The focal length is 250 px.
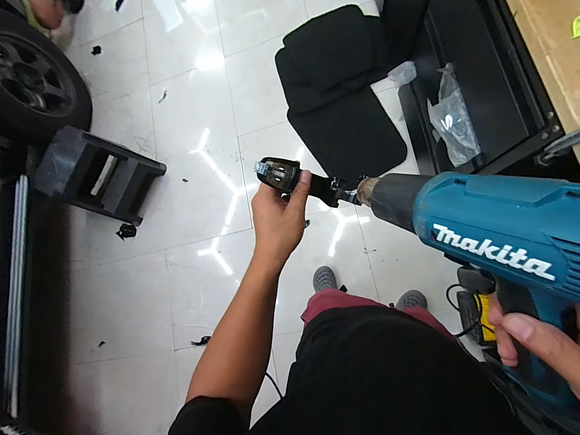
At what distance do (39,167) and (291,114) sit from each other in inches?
53.43

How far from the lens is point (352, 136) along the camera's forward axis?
1.354 meters

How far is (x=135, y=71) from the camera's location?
166.3 centimetres

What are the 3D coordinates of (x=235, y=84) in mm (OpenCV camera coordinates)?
(-338, -821, 1532)

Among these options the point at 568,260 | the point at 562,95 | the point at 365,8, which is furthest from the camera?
the point at 365,8

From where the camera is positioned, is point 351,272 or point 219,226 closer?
point 351,272

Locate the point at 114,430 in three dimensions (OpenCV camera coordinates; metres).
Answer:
(-1.042, 1.261, 1.473)

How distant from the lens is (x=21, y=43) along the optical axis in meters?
1.373

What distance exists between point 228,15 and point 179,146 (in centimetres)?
91.7

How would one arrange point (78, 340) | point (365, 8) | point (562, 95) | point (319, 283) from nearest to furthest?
point (562, 95), point (319, 283), point (365, 8), point (78, 340)

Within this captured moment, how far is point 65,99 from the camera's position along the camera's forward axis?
1573 mm

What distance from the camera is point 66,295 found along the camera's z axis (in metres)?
1.591

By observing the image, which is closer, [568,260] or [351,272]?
[568,260]

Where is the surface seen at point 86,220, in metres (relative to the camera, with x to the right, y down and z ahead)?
(-1.357, 0.023, 1.658)

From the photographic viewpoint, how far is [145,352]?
148.5 cm

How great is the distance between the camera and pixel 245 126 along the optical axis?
1562mm

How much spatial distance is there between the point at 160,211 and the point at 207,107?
2.570 feet

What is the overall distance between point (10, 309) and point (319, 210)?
1.670 meters

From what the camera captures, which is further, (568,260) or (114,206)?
(114,206)

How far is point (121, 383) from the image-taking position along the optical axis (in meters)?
1.502

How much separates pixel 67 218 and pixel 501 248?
2.061m

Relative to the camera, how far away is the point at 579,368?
0.538ft

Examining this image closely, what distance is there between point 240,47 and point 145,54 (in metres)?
0.675
